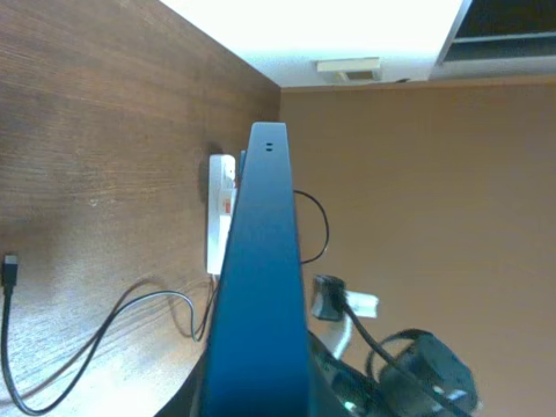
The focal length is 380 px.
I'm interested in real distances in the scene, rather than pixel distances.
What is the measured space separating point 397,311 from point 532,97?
588mm

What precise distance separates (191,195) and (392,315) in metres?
0.647

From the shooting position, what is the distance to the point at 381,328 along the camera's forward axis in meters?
0.982

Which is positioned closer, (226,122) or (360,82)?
(226,122)

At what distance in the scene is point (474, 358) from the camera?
3.003 feet

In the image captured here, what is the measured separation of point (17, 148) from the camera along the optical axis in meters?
0.305

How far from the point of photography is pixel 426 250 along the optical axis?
934 millimetres

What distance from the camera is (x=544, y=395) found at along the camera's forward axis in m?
0.876

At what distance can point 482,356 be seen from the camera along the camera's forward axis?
0.911m

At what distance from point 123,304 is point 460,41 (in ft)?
2.385

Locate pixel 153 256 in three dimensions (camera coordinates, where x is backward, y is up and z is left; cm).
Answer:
(-49.8, -6.4, 16.7)

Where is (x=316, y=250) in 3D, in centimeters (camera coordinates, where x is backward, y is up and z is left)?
(-102.7, -11.5, -10.5)

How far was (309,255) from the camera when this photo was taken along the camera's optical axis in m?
1.035

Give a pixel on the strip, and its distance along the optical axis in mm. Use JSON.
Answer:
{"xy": [220, 214], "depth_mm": 637}

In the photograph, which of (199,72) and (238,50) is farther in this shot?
(238,50)

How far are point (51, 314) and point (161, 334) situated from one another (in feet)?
0.662

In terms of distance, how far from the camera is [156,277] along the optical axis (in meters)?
0.507

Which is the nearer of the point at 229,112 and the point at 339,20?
the point at 339,20
